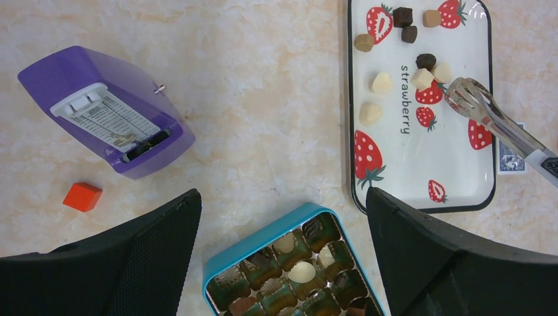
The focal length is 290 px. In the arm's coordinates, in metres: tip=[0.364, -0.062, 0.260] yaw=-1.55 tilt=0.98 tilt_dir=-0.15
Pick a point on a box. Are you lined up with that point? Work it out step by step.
Box: at (262, 237)
Spot straight below the gripper: (239, 187)
Gap right in the picture ~ 0.027 m
Gap up in the picture ~ -0.060 m
Picture right, in the arm's axes = (cos(yaw), sin(yaw)) = (cos(-1.55), sin(-1.55)) = (0.021, -1.000)
Picture up, in the arm's axes = (-sin(yaw), cos(yaw)) = (1.000, 0.021)
Move = gap right * picture right + gap up * picture up = 0.027 * (0.021, -1.000) + (-0.060) * (1.000, 0.021) = (-0.059, -0.028) m
Goal = tip + move = (0.364, -0.062) + (-0.059, -0.028) = (0.305, -0.090) m
Distance to move = sqrt((-0.059)**2 + (-0.028)**2) = 0.065 m
Lined up (within 0.02 m)? 0.065 >= 0.02, so no
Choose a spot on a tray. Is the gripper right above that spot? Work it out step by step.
Tray: at (420, 177)
Spot straight below the gripper: (239, 187)
Gap right in the picture ~ 0.285 m
Gap up in the picture ~ 0.017 m
Picture right, in the arm's axes = (cos(yaw), sin(yaw)) = (cos(-1.55), sin(-1.55)) = (0.021, -1.000)
Picture up, in the arm's axes = (-sin(yaw), cos(yaw)) = (1.000, 0.021)
Move = gap right * picture right + gap up * picture up = 0.285 * (0.021, -1.000) + 0.017 * (1.000, 0.021) = (0.023, -0.285) m
Goal = tip + move = (0.364, -0.062) + (0.023, -0.285) = (0.387, -0.347) m
Distance to move = sqrt(0.023**2 + (-0.285)**2) = 0.286 m
Lined up (within 0.02 m)? 0.286 >= 0.02, so no
